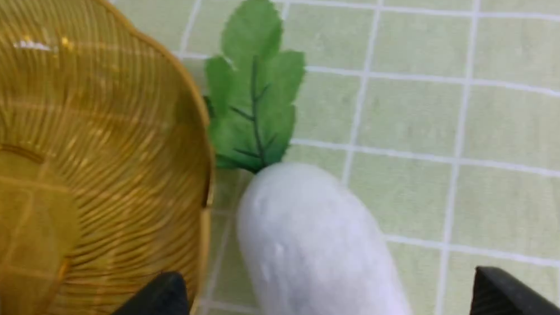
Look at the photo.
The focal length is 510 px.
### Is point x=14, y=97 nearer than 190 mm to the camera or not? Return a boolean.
false

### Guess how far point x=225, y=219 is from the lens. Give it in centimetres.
22.7 cm

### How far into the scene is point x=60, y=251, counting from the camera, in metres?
0.231 m

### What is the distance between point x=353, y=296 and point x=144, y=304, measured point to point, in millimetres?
78 mm

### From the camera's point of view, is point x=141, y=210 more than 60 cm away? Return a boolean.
false

